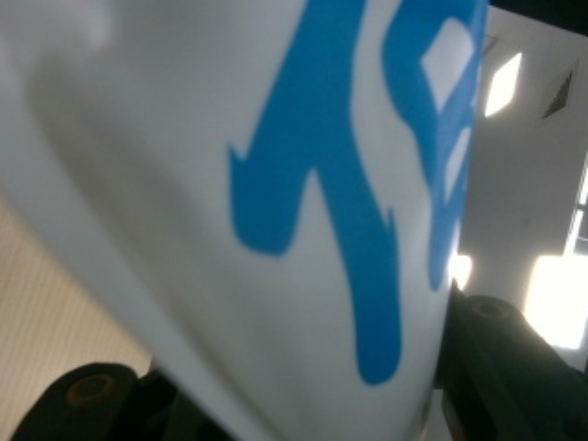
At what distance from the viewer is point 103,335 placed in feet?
1.12

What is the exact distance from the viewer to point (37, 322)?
0.24 m

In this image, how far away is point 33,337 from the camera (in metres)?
0.24

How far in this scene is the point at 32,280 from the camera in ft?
0.73

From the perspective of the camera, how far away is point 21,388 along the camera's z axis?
24.0cm

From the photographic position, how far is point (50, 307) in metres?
0.25

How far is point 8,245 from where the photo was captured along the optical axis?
0.643 ft

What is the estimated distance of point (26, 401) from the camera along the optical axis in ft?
0.82
